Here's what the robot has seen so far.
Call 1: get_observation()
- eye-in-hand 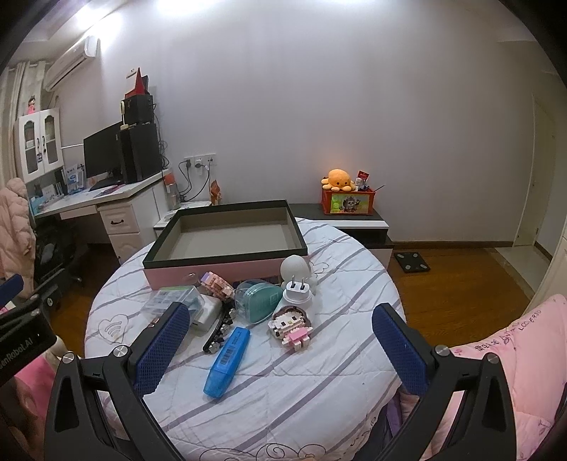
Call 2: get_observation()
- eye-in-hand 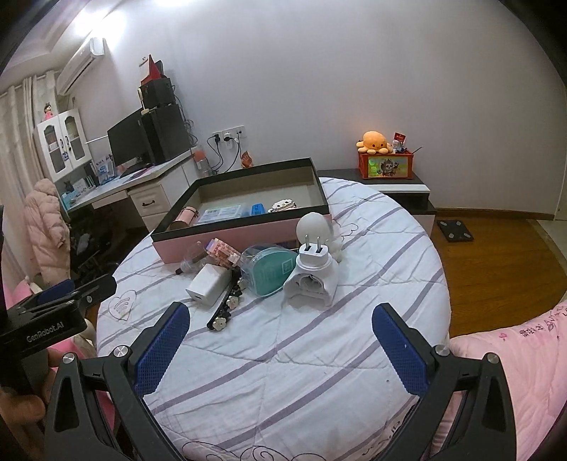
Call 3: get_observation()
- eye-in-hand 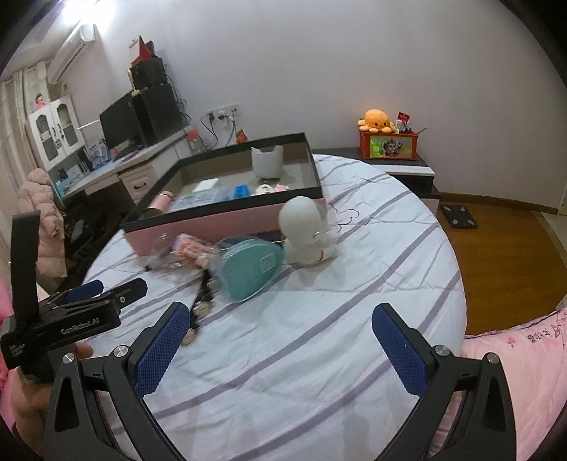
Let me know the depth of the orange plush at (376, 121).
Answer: around 940 mm
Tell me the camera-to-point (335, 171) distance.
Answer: around 348 mm
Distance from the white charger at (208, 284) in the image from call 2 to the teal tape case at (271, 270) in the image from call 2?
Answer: around 81 mm
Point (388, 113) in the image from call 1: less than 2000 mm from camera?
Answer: yes
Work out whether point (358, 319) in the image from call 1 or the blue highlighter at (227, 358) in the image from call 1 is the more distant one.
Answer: point (358, 319) in the image from call 1
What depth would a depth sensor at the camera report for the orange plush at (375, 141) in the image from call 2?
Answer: around 1048 mm
